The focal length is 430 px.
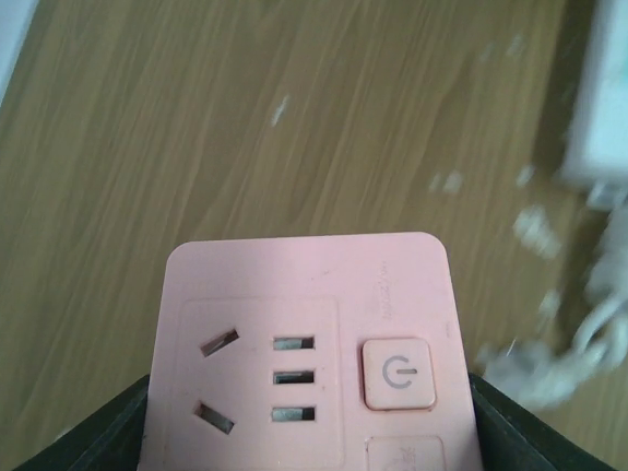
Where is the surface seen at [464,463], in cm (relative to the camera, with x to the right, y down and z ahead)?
(2.5, 3.8, 7.0)

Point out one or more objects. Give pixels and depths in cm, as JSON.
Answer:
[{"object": "pink plug", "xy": [306, 363], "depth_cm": 7.8}]

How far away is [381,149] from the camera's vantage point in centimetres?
26.8

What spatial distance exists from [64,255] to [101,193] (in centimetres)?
5.4

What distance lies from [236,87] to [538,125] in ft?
0.649

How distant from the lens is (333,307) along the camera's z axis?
8.3 cm

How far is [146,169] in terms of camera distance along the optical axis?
1.030 feet

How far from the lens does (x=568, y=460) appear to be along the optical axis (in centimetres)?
6.0

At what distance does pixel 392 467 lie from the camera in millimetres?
69

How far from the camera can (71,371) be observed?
299 millimetres

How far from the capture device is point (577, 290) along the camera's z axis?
0.224 meters

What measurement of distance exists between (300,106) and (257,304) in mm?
228

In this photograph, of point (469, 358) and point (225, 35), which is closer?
point (469, 358)

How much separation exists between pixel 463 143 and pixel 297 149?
10.3cm

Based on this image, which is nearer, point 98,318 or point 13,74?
point 98,318

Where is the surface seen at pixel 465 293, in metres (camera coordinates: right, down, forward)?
(0.085, 0.032, 0.239)

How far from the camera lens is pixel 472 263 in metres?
0.241

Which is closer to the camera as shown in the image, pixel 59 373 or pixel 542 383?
pixel 542 383
